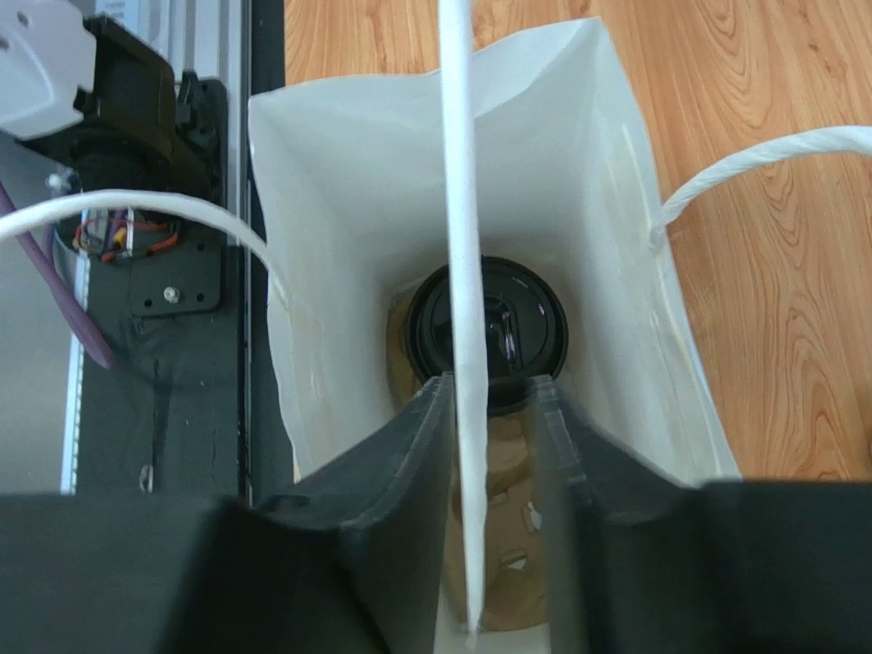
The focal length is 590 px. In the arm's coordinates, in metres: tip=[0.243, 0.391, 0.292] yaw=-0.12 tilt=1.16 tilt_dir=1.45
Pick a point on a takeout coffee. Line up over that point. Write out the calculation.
Takeout coffee: pixel (509, 316)
Going straight down, the gripper lands at: (497, 454)
Offset right in the image ~ 0.007 m
Offset up in the image ~ 0.065 m
Image right, in the arm's axes = (cos(yaw), sin(yaw)) = (cos(-0.12), sin(-0.12)) = (0.993, -0.120)
Image up, in the arm's axes = (-sin(yaw), cos(yaw)) = (0.120, 0.993)
Move = offset right * image right + offset up * image up = 0.007 * (0.993, -0.120) + 0.065 * (0.120, 0.993) = (0.015, 0.064) m
Goal = tip + move = (0.243, 0.391) + (0.015, 0.064) = (0.258, 0.455) m
Length of the move = sqrt(0.015**2 + 0.064**2) = 0.066 m
Lined up already (within 0.02 m)? 0.066 >= 0.02, so no
